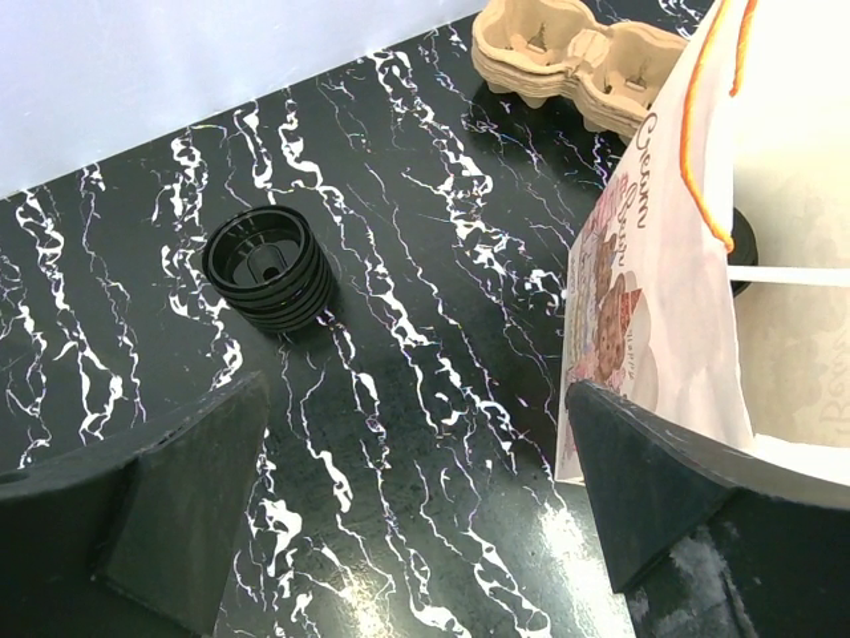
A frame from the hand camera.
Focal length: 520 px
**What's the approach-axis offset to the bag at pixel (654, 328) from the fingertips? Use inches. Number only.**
2.9

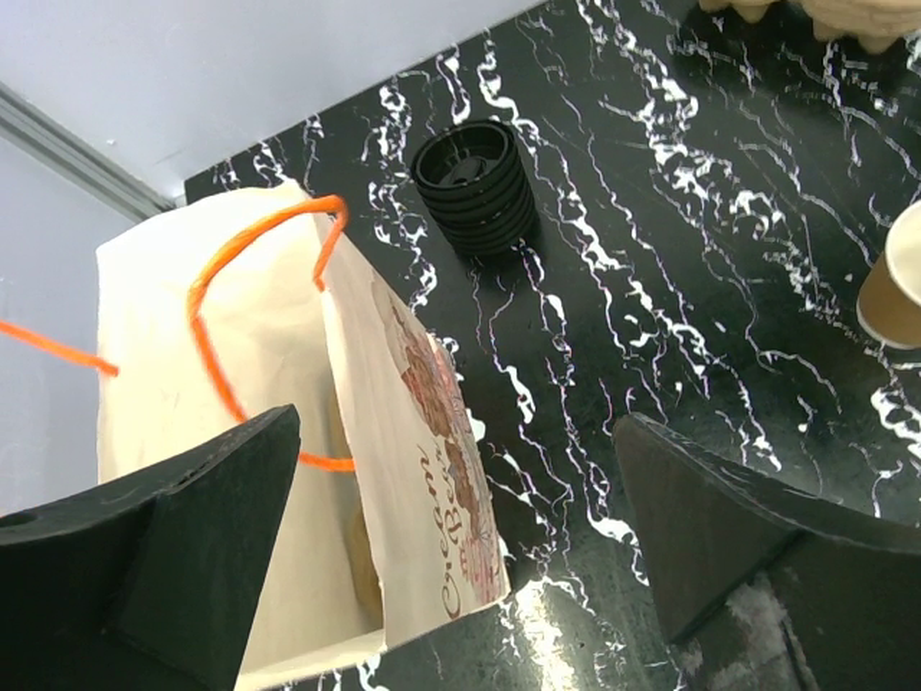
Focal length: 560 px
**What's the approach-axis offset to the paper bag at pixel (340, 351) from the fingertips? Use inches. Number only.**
2.3

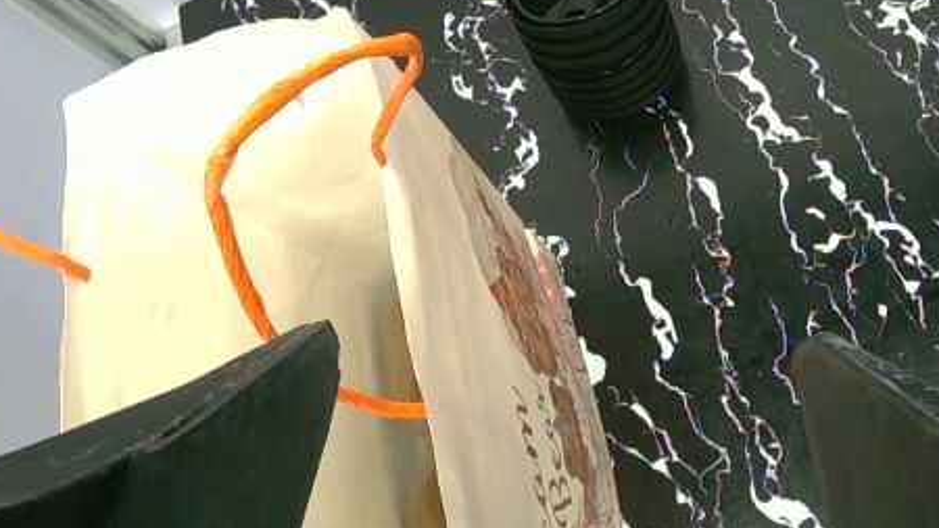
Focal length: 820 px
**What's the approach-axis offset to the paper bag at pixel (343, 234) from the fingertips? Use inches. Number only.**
7.3

